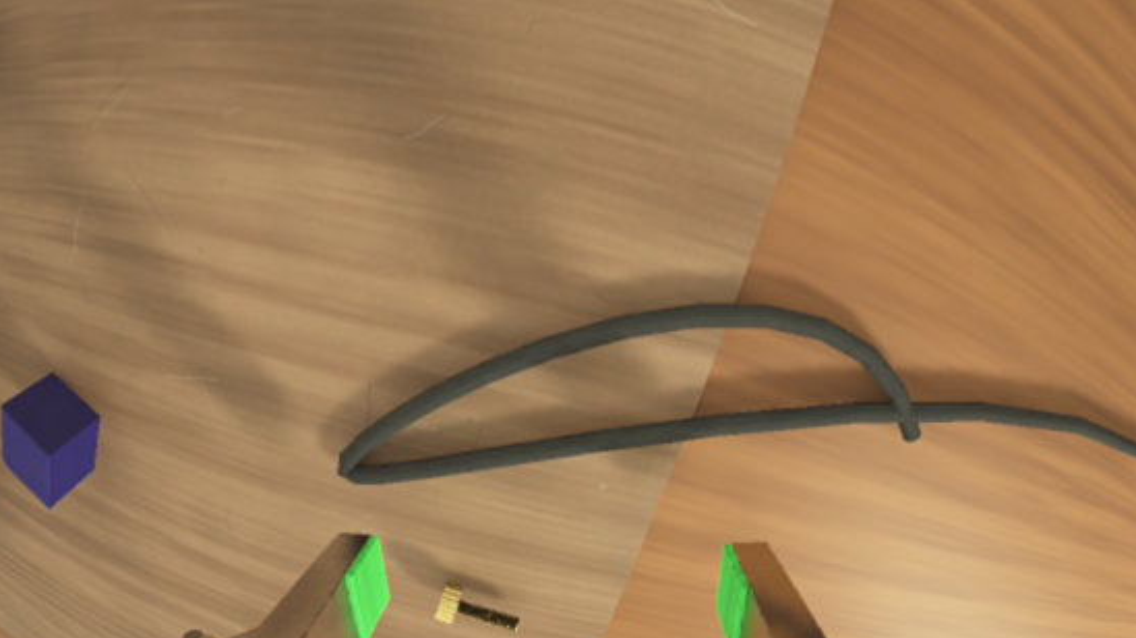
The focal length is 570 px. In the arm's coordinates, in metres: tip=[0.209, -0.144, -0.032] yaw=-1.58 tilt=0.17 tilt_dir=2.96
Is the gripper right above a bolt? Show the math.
Bolt: pixel (470, 607)
Where the gripper would land: (555, 528)
Gap right in the image ≈ -0.026 m
Gap up in the image ≈ -0.027 m
Image right, in the arm's axes = (cos(yaw), sin(yaw)) = (cos(-1.58), sin(-1.58)) = (-0.009, -1.000)
Image up, in the arm's axes = (-sin(yaw), cos(yaw)) = (1.000, -0.009)
Move = gap right · image right + gap up · image up = -0.026 · (-0.009, -1.000) + (-0.027) · (1.000, -0.009) = (-0.027, 0.026) m
New position = tip + move = (0.209, -0.144) + (-0.027, 0.026) = (0.182, -0.118) m
Distance to move = √((-0.027)² + 0.026²) = 0.037 m
Lined up (within 0.02 m)? 0.037 ≥ 0.02, so no
